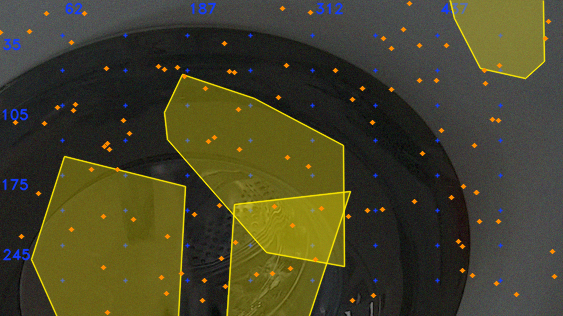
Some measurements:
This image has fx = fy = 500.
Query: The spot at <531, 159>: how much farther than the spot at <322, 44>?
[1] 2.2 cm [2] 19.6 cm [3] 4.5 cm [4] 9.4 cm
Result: [4]
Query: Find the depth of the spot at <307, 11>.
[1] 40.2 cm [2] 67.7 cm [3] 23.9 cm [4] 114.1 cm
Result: [1]
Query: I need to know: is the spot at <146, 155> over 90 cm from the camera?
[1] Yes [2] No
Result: [2]
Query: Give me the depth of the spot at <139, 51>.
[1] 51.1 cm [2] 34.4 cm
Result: [2]
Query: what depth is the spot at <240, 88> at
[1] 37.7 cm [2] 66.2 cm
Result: [1]
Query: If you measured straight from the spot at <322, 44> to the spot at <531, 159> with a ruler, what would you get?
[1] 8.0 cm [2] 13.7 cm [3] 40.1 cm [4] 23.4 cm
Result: [4]
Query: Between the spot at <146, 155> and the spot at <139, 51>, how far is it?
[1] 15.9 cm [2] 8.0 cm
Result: [2]
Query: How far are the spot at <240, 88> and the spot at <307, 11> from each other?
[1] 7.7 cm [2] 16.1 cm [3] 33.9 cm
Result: [1]
